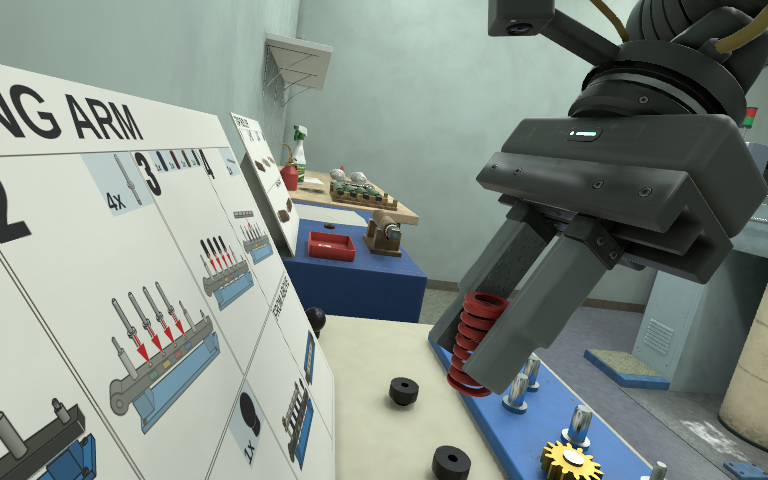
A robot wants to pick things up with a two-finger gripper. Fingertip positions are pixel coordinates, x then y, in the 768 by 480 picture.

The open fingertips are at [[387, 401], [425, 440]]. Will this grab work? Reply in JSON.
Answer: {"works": false, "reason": "finger_hits_object"}

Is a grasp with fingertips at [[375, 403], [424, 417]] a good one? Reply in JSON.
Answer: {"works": false, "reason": "slips"}

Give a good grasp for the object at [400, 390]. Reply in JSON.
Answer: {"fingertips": [[378, 392], [426, 404]]}

